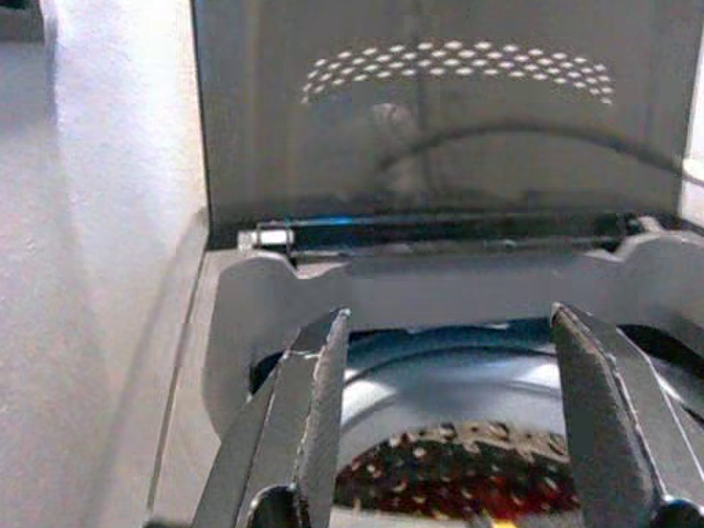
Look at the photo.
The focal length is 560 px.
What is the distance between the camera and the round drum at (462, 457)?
58.1 centimeters.
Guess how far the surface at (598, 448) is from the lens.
8.1 centimeters.
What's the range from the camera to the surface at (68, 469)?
51.3 centimeters.
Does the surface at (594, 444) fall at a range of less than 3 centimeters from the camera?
No.
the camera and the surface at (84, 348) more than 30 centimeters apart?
Yes.
